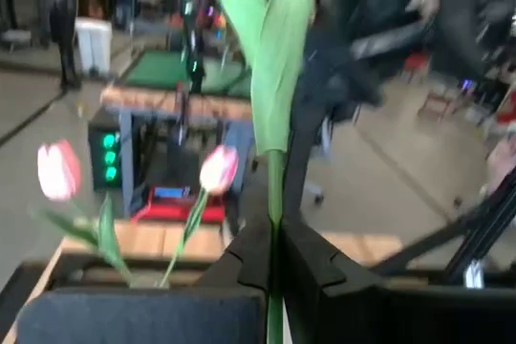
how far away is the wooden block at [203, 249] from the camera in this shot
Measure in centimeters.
Estimated at 63 centimeters.
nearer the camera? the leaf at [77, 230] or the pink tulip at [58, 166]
Pretty sure it's the pink tulip.
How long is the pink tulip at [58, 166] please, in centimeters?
I'd guess 5 centimeters.
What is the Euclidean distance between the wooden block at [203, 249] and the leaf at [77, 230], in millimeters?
Straight line: 342 millimeters.
